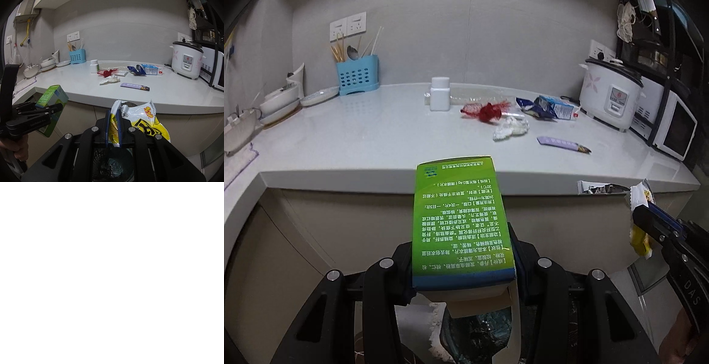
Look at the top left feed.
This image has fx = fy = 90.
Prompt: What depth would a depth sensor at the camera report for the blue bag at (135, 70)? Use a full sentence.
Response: From where the picture was taken, the blue bag at (135, 70) is about 15.3 inches away.

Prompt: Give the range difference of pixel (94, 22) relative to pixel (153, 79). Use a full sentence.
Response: Along the optical axis, pixel (94, 22) is offset behind pixel (153, 79) by 8.4 inches.

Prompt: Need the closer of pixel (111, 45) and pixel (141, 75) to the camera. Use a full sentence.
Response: From the camera's viewpoint, the closer of pixel (111, 45) and pixel (141, 75) is pixel (141, 75).

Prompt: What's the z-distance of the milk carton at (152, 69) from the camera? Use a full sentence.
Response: The distance from the camera to the milk carton at (152, 69) is 15.5 inches.

